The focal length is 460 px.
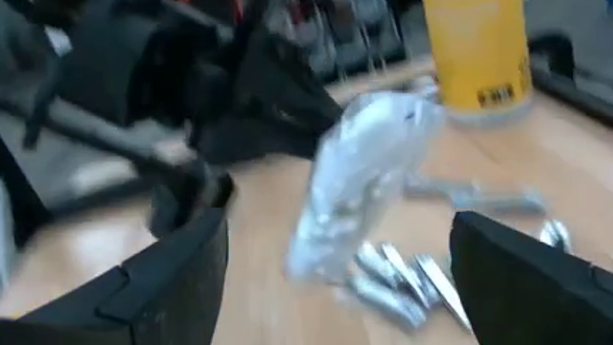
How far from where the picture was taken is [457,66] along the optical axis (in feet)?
1.785

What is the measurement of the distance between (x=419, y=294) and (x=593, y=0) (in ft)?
12.616

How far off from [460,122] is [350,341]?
33.6 centimetres

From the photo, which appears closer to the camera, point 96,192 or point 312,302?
point 312,302

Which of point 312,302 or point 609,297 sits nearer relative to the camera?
point 609,297

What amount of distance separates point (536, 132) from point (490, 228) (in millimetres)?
484

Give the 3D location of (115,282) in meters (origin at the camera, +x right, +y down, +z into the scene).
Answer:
(-0.029, 0.016, 0.069)

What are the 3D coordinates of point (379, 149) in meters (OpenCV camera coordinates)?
(0.028, -0.009, 0.179)

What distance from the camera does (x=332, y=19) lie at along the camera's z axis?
2.276 m

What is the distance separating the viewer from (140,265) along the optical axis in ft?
0.245

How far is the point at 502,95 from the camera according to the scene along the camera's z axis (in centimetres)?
54.3

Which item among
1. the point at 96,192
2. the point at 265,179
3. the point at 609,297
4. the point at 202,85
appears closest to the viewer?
the point at 609,297

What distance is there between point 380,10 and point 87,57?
2.211 meters

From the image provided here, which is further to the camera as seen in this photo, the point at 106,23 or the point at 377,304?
the point at 377,304

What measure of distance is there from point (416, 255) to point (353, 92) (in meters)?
0.420

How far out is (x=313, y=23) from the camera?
2.274 metres

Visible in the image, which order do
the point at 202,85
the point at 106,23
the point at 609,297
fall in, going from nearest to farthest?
1. the point at 609,297
2. the point at 106,23
3. the point at 202,85

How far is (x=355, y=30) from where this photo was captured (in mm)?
2273

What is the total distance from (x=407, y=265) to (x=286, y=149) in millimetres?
207

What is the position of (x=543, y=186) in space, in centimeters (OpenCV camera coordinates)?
(22.2, 1.3, 43.9)

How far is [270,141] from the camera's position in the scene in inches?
9.16

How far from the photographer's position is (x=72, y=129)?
2.024 ft

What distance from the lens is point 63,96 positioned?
7.92 inches
